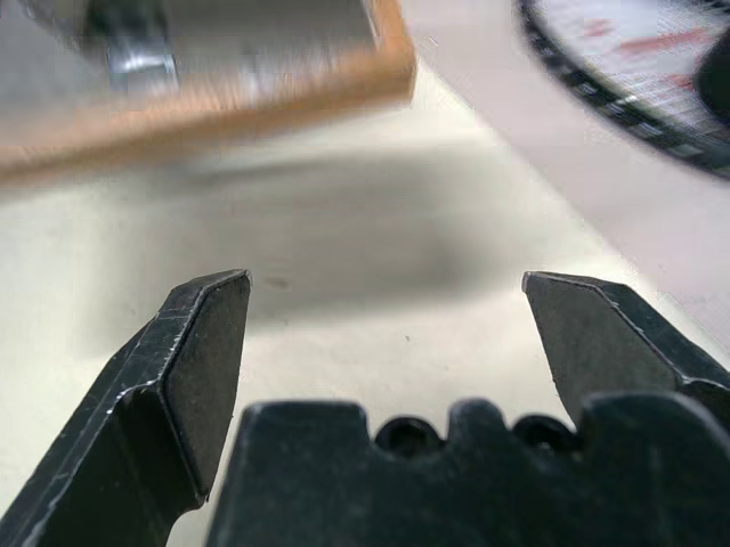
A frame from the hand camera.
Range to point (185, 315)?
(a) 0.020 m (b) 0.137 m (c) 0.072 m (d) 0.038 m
c
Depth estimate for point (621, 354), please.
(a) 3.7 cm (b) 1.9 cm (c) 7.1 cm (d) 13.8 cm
c
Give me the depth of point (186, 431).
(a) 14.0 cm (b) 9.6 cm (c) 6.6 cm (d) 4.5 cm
c
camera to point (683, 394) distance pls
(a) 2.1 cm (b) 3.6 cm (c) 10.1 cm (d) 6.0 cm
d
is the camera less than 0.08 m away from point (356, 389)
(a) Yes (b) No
b
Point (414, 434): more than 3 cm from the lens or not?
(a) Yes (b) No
a
